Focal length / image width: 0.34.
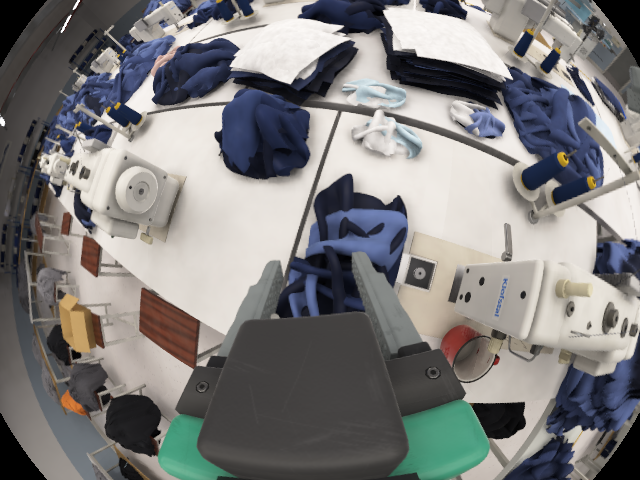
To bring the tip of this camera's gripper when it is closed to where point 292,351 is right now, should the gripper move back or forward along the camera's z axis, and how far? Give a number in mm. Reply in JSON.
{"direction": "back", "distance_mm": 129}

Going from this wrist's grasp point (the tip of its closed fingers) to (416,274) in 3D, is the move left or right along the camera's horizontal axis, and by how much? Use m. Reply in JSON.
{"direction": "right", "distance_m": 0.177}

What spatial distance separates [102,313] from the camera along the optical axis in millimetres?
1471

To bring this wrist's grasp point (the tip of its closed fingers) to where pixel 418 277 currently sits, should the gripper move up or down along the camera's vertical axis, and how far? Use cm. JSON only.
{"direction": "down", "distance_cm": 4.8}

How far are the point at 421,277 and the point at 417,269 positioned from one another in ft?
0.055

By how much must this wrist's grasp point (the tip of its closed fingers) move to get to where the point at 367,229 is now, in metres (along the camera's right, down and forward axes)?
(0.079, -0.037, 0.180)

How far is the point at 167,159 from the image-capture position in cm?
50.7

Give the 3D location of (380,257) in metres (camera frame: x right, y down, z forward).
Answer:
(0.085, 0.025, 0.299)

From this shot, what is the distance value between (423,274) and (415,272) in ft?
0.053

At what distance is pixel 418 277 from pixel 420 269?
0.015 meters

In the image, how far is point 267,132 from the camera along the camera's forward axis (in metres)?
0.348

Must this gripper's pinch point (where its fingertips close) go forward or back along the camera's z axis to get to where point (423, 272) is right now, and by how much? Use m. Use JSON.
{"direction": "forward", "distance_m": 0.198}

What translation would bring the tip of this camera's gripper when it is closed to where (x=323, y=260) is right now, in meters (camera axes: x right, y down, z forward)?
(0.008, 0.014, 0.194)

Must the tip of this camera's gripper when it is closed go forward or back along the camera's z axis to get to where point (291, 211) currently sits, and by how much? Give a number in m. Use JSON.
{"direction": "forward", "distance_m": 0.251}

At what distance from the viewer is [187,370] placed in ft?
3.987

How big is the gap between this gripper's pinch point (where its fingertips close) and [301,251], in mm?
240

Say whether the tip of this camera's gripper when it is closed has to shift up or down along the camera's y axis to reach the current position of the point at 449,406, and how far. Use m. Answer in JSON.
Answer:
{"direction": "down", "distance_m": 0.021}

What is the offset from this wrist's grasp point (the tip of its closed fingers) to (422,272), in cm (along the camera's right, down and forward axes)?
(18.9, 3.9, 19.8)

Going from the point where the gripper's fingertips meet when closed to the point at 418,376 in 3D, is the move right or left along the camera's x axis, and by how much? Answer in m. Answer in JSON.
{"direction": "right", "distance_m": 0.029}

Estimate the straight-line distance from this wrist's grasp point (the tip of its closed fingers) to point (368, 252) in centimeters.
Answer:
15.0
